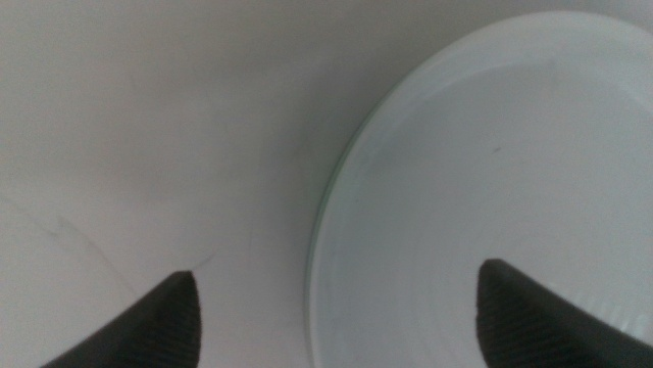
viewer distance to the surface at (x=385, y=230) = 17.1cm
the surface at (x=236, y=171) distance from viewpoint = 16.3cm
distance camera to the surface at (x=600, y=256) = 19.3cm
the surface at (x=281, y=290) depth (from camera) = 16.4cm
distance from camera to the surface at (x=117, y=260) = 15.6cm
